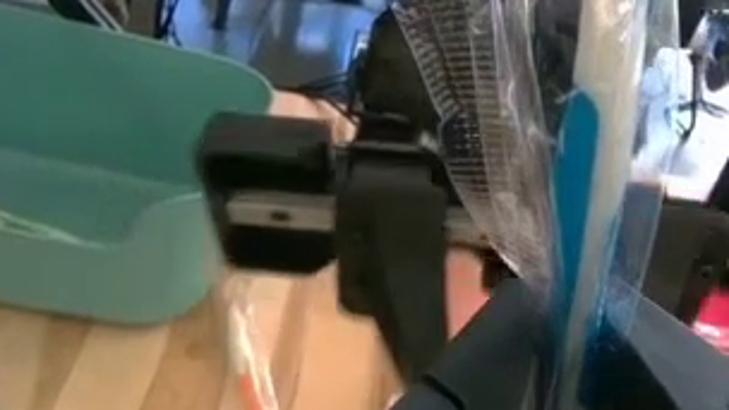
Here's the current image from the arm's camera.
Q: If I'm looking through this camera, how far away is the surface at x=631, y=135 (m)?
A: I'd say 0.09 metres.
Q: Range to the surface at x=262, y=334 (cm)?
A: I'd say 55 centimetres.
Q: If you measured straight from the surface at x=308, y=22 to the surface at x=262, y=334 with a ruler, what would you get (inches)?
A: Around 93 inches.
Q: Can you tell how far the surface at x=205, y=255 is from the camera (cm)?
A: I'd estimate 52 centimetres.
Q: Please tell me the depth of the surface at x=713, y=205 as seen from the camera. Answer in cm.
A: Maybe 21 centimetres.
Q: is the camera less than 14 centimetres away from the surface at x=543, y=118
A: yes
